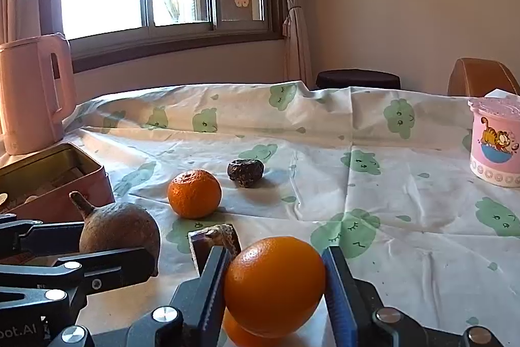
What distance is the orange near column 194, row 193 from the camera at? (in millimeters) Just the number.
253
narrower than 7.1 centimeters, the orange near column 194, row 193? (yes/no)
yes
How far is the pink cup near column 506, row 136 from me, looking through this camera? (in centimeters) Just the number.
26.3
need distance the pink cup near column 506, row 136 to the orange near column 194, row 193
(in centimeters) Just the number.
31.6
